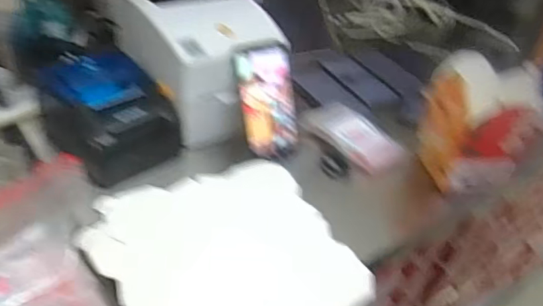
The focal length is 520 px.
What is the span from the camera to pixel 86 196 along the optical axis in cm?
62.7

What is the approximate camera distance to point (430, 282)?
42.21 inches

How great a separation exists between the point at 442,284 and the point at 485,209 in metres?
0.205

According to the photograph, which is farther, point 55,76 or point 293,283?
point 55,76

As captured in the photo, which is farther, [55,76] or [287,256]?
[55,76]

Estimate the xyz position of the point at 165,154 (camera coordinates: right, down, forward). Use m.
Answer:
(-0.142, 0.002, 0.700)

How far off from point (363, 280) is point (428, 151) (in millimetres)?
224

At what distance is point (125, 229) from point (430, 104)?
1.415 ft

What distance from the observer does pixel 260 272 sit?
581 millimetres

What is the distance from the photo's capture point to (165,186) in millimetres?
665

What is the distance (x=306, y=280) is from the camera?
566mm

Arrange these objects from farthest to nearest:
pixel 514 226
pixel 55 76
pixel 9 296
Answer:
pixel 514 226
pixel 55 76
pixel 9 296

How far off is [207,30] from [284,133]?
17.8cm

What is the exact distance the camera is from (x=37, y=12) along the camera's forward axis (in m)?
0.870

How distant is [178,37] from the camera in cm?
66.6

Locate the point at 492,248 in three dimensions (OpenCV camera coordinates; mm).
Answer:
(512, 221, 1206)

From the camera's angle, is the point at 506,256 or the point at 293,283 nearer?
the point at 293,283

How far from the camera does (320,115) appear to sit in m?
0.824

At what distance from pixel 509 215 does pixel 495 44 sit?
38.9 centimetres

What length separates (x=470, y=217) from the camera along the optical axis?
3.314ft

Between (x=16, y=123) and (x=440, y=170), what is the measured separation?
0.603m

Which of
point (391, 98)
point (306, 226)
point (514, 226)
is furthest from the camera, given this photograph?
point (514, 226)

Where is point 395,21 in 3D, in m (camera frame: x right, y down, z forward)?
(0.283, -0.298, 1.182)
